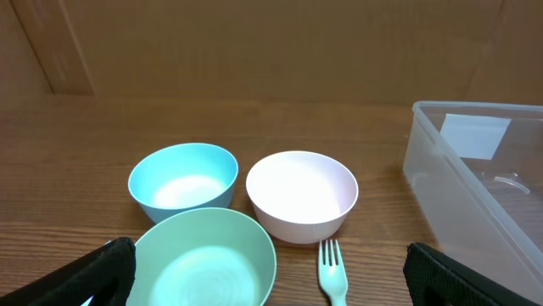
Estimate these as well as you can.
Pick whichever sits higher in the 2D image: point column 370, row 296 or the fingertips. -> The fingertips are higher in the 2D image.
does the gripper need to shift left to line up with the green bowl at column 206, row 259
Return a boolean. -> true
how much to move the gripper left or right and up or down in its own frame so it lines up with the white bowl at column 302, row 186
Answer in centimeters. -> To center the white bowl at column 302, row 186 on the tool axis, the gripper moves 3.7 centimeters to the right and 11.6 centimeters down.
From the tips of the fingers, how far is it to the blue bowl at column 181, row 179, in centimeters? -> Estimated at 28.9 centimeters.
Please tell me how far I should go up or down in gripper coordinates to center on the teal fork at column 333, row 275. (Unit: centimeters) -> The up/down offset of the teal fork at column 333, row 275 from the tool axis, in the gripper's frame, is 13.4 centimeters down.
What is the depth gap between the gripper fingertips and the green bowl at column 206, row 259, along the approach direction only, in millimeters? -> 121 millimeters.
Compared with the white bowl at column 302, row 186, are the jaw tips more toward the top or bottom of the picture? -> The jaw tips are closer to the bottom edge than the white bowl at column 302, row 186.
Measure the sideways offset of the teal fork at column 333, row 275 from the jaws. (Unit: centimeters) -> Should be 5.5 centimeters to the right.
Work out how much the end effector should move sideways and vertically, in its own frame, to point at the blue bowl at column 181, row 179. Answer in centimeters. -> To center the blue bowl at column 181, row 179 on the tool axis, the gripper moves 11.8 centimeters to the left and 11.6 centimeters down.
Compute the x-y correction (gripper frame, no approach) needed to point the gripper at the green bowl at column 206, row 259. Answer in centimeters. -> The gripper should go 6.3 centimeters to the left and 13.4 centimeters down.
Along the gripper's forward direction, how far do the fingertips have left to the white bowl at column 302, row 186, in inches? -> Roughly 8.7 inches.
